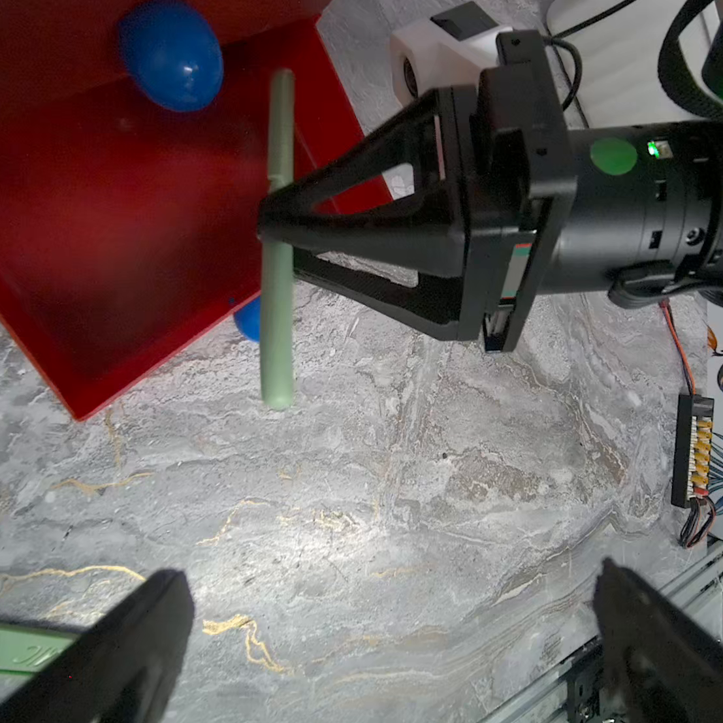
camera view, up or down, to get the fingers pointed at the pale green fruit knife at (x=277, y=315) -> up
For the pale green fruit knife at (x=277, y=315), what's the left/right correction for the gripper? -> 4.9 cm to the left
